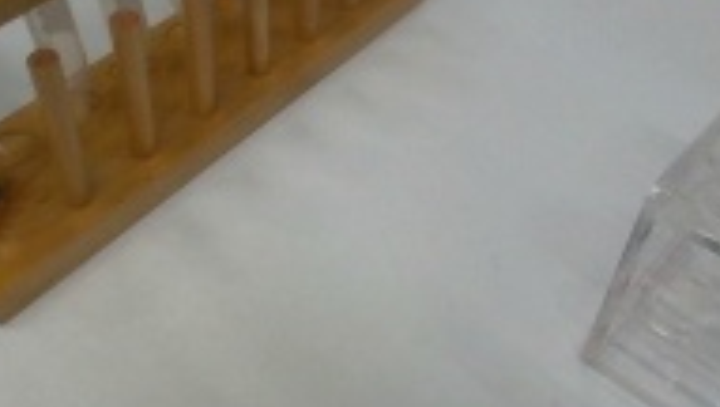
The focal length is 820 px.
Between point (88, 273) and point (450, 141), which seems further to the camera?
point (450, 141)

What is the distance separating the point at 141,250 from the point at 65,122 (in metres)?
0.055

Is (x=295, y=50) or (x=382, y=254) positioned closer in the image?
(x=382, y=254)

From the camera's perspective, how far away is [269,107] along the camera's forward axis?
31.8cm

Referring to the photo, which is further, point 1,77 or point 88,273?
point 1,77

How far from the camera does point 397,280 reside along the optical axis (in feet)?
0.896

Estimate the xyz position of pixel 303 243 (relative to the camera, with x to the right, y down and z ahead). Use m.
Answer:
(-0.020, 0.013, 0.283)

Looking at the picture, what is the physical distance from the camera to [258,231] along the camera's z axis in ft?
0.935

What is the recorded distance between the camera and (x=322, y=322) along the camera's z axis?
26.0 centimetres

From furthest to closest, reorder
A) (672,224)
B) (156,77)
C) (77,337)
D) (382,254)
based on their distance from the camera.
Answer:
1. (156,77)
2. (382,254)
3. (77,337)
4. (672,224)

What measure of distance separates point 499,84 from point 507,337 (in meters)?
0.125

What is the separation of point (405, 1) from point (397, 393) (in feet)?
0.628

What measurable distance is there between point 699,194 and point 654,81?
0.512 ft

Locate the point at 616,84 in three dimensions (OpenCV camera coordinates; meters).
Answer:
(0.104, -0.049, 0.349)

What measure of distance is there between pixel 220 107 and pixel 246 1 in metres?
0.040

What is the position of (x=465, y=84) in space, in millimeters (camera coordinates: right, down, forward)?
(43, -50, 345)

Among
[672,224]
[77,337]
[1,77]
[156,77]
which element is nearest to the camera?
[672,224]

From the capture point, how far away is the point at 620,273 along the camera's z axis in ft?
0.728

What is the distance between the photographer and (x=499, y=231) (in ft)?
0.954

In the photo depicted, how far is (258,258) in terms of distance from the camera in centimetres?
27.6

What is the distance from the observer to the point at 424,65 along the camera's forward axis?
352 mm

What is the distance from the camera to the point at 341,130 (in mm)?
323

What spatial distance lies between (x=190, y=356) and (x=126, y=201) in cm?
5.9
